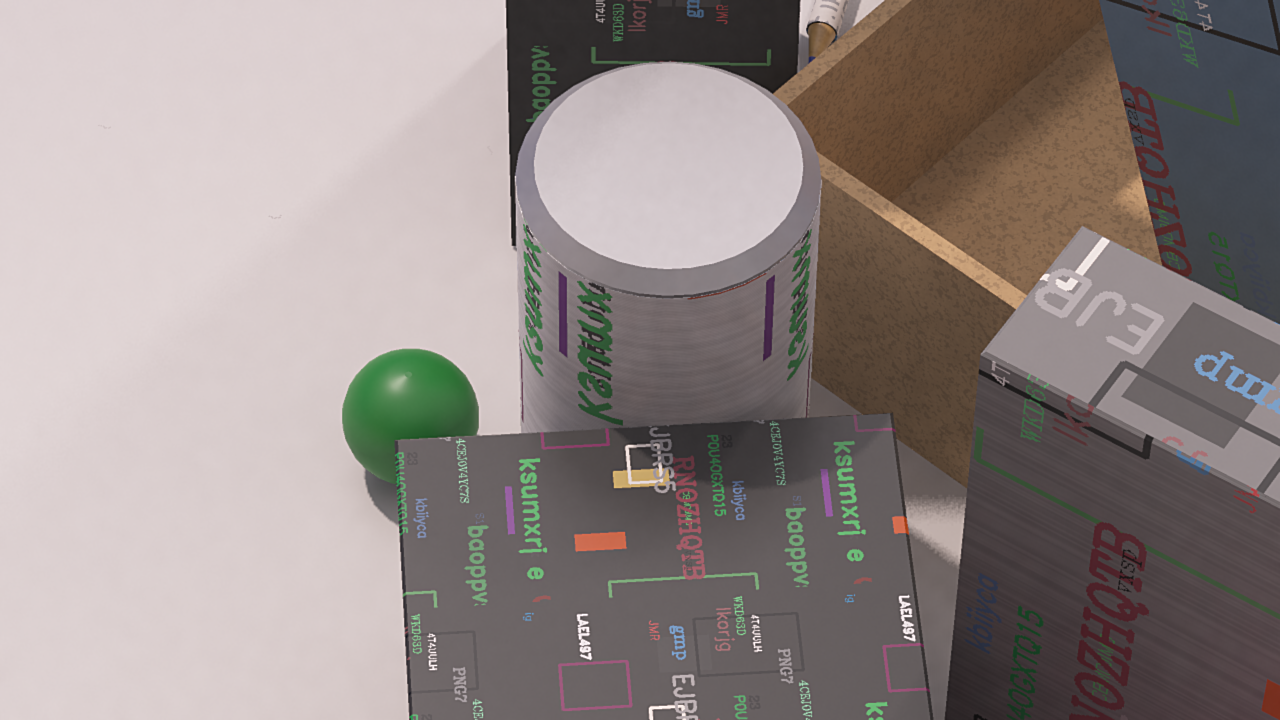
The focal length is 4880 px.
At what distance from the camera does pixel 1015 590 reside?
3.334ft

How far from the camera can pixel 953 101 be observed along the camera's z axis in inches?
47.02

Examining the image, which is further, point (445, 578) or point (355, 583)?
point (355, 583)

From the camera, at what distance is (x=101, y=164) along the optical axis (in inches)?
47.61

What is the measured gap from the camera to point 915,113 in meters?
1.181

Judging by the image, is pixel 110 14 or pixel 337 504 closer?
pixel 337 504

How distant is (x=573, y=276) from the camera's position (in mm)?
1039

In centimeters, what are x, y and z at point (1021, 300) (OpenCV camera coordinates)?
(8.5, -1.3, 108.8)

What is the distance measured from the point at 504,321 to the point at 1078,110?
0.514 feet

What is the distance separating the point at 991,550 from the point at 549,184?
12.5cm

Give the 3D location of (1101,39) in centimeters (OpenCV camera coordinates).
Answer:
(11.7, -8.1, 123.3)

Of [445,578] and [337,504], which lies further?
[337,504]

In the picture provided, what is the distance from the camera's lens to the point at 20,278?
1.187 m

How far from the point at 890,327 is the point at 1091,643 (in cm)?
13.9

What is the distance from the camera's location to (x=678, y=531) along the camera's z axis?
3.444ft

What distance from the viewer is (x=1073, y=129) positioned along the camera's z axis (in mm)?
1214

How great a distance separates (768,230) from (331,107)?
0.213 m
